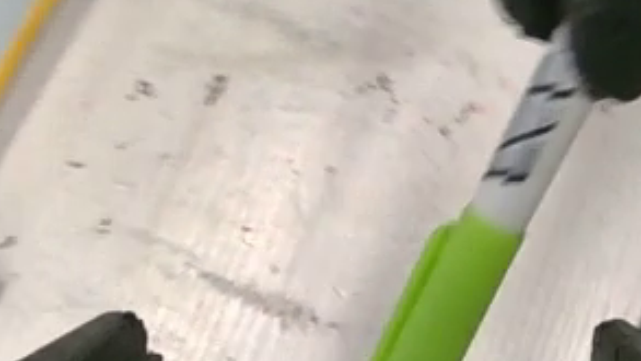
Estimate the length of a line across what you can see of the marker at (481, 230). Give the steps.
Actual size ≈ 1.1 cm
Opposite edges: (455, 217), (517, 248)
Size in pixels = √((517 − 455)² + (248 − 217)²) = 69 px
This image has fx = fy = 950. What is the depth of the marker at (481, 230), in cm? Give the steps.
Depth = focal length × actual size ÷ size in pixels = 950 × 1.1 ÷ 69 = 15.1 cm
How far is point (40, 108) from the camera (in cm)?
30.8
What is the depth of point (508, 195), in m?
0.145
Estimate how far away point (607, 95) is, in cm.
13.0
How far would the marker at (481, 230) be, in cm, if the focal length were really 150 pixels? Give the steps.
Depth = focal length × actual size ÷ size in pixels = 150 × 1.1 ÷ 69 = 2.4 cm
